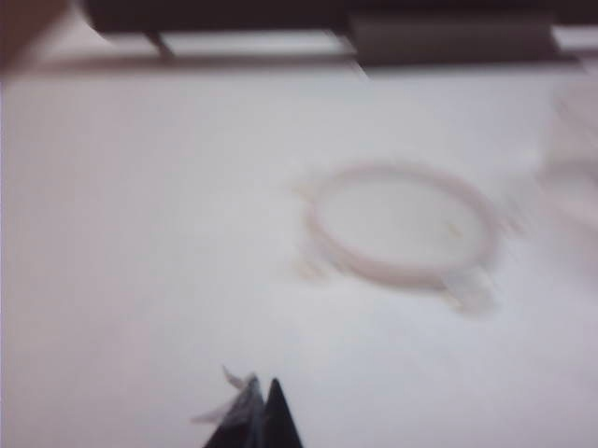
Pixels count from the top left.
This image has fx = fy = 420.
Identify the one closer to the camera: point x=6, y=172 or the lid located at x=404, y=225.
The lid located at x=404, y=225 is the nearer one.
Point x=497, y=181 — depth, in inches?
16.2 in.
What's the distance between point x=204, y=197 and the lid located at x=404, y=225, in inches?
Close to 7.0 in.
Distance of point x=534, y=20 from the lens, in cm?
Depth: 73.5 cm.
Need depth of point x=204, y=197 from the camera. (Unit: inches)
Around 15.1 in.
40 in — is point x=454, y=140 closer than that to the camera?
Yes.
